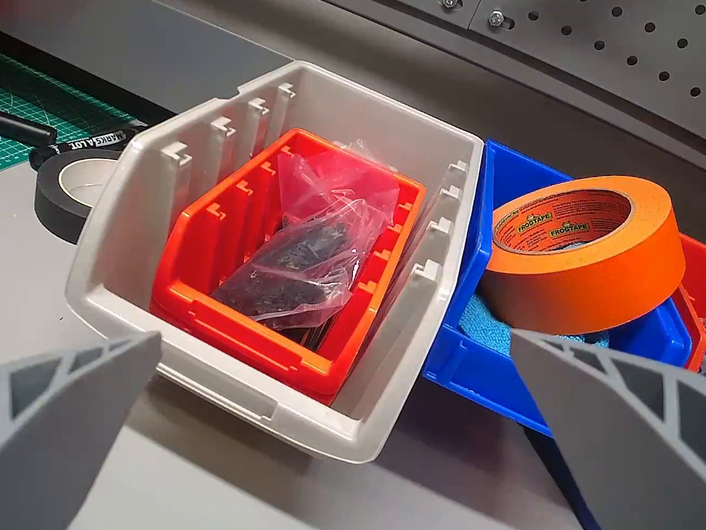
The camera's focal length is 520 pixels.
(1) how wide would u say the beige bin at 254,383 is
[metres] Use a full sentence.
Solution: Edge to edge, the beige bin at 254,383 spans 0.149 meters.
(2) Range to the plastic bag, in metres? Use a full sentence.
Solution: Relative to the camera, the plastic bag sits at a depth of 0.305 meters.
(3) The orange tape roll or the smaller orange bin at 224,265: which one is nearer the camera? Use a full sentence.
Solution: Between the orange tape roll and the smaller orange bin at 224,265, the lens is nearest to the orange tape roll.
